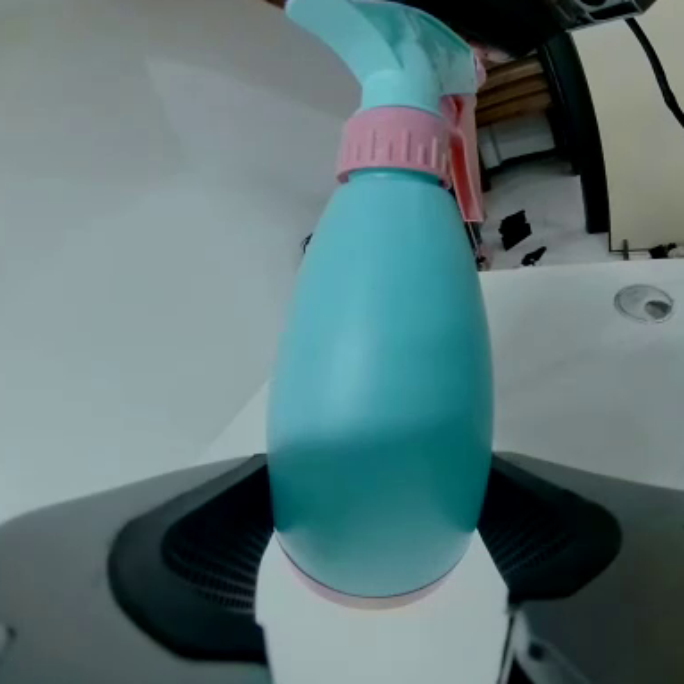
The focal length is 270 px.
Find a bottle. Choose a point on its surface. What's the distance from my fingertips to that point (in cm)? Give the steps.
Where the fingertips would meet: pixel (394, 449), depth ~ 11.0 cm
Bottle: pixel (379, 429), depth ~ 5.5 cm
Ahead = object depth - fingertip depth = 5.5 - 11.0 = -5.5 cm
Right of the fingertips ~ -0.7 cm
Down from the fingertips ~ -3.2 cm
Distance = sqrt(ahead**2 + right**2 + down**2) = sqrt((-5.5)**2 + (-0.7)**2 + (-3.2)**2) = 6.4 cm
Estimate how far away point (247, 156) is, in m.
1.019
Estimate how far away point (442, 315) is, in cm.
5.9
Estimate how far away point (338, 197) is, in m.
0.064
